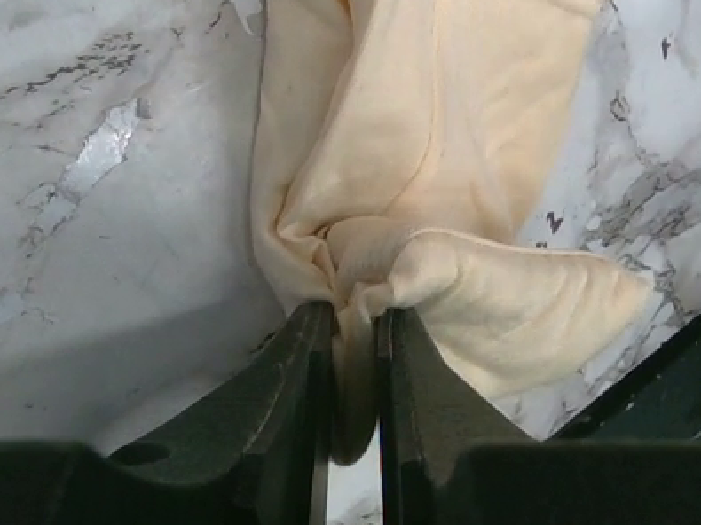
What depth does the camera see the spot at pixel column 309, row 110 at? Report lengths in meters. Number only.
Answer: 0.139
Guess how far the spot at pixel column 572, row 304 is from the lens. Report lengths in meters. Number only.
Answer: 0.156
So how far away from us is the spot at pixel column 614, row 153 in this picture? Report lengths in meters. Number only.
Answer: 0.239
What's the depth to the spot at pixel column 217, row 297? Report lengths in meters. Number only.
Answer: 0.152
